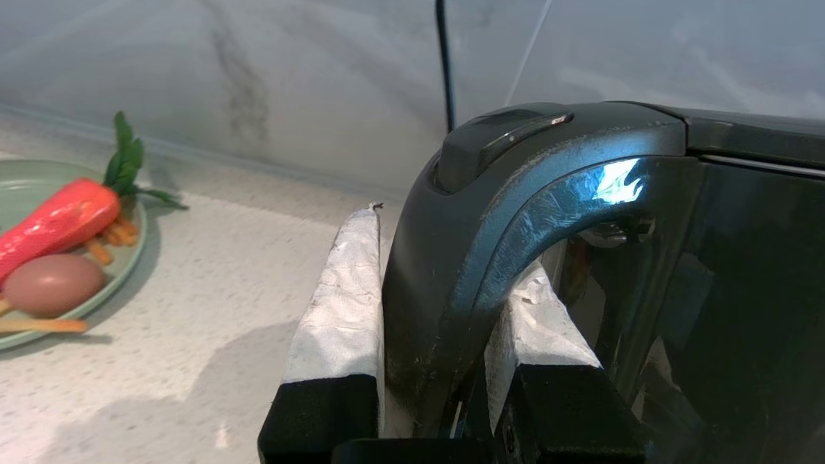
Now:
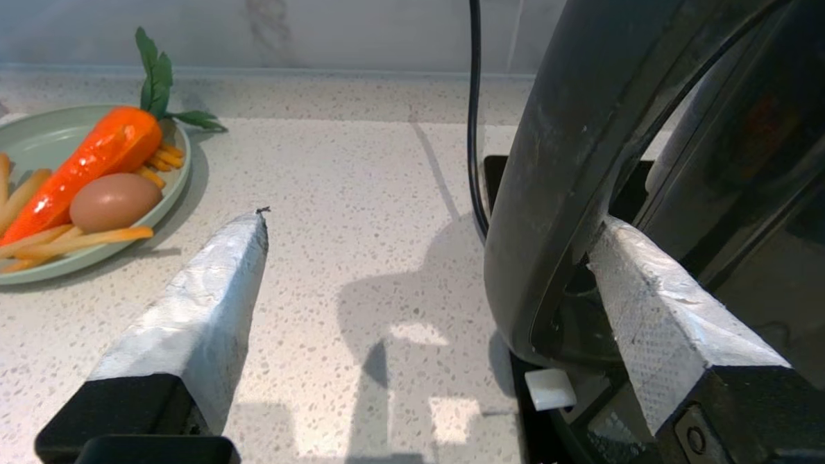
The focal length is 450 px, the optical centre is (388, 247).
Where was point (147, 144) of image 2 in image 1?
[102, 220]
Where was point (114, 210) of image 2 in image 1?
[50, 294]
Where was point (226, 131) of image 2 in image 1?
[187, 209]
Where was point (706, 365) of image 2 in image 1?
on the gripper
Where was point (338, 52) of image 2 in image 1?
[310, 160]
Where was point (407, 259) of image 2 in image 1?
hidden
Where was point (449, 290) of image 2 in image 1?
hidden
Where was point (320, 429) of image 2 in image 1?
out of view
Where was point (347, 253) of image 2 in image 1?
[277, 370]
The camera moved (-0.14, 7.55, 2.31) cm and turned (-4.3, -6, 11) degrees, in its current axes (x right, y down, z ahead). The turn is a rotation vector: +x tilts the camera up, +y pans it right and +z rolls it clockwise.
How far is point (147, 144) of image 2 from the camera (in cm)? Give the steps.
Match in image 1: (102, 220)
Lens distortion: small
With the camera's turn undone = (102, 220) rotated by (4.3, 6, -11) degrees = (160, 237)
Shift in y = 237 − 144 = 93 px
Pixels from centre = 237 − 247 = -10 px
Depth = (focal length × move down − pixels from centre × move ahead) / shift = (450 × 7.55 − (-10) × 2.31) / 93 = (3397.5 − (-23.1)) / 93 = 3420.6 / 93 = 36.8 cm
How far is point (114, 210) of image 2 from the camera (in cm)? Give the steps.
Match in image 1: (50, 294)
Lens distortion: small
With the camera's turn undone = (50, 294) rotated by (4.3, 6, -11) degrees = (132, 313)
Shift in y = 313 − 210 = 103 px
Pixels from centre = 313 − 247 = 66 px
Depth = (focal length × move down − pixels from centre × move ahead) / shift = (450 × 7.55 − 66 × 2.31) / 103 = (3397.5 − 152.46) / 103 = 3245.04 / 103 = 31.5 cm
